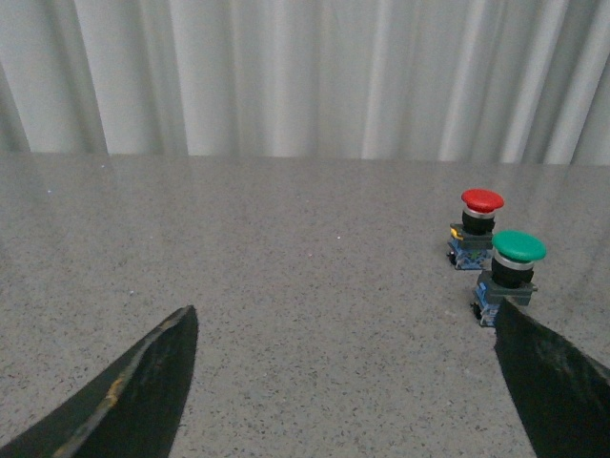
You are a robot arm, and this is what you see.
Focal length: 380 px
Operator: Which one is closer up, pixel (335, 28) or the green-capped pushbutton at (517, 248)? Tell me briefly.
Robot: The green-capped pushbutton at (517, 248), by the look of it.
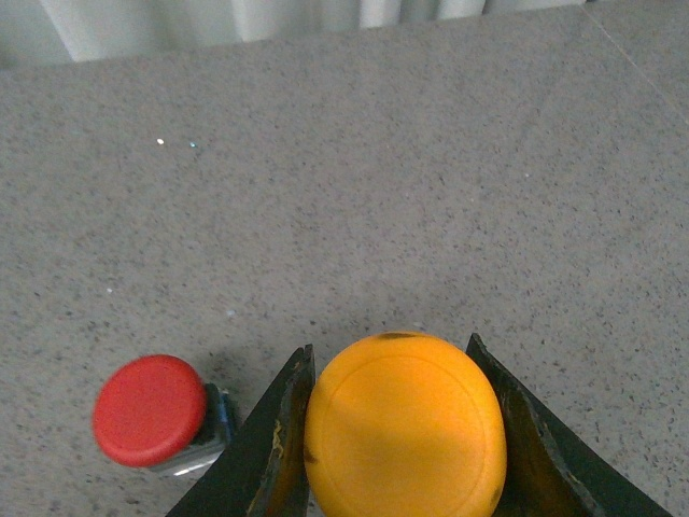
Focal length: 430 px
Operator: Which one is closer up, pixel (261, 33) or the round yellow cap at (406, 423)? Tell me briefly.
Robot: The round yellow cap at (406, 423), by the look of it.
